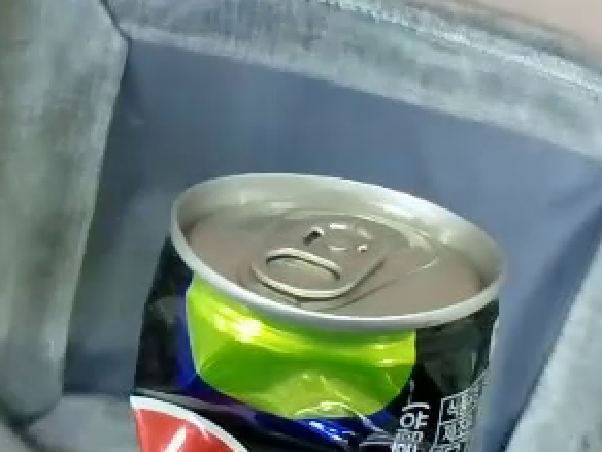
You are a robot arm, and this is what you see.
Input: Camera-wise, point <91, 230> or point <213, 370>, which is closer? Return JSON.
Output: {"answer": "point <213, 370>"}
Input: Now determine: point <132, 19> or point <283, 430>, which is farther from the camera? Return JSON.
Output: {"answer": "point <132, 19>"}
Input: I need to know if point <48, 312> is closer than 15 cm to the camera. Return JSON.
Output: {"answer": false}
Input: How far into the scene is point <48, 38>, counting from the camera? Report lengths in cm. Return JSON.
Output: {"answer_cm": 25.4}
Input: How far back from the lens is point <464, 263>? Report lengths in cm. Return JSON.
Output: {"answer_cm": 11.2}
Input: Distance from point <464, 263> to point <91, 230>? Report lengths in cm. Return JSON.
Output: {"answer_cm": 20.7}
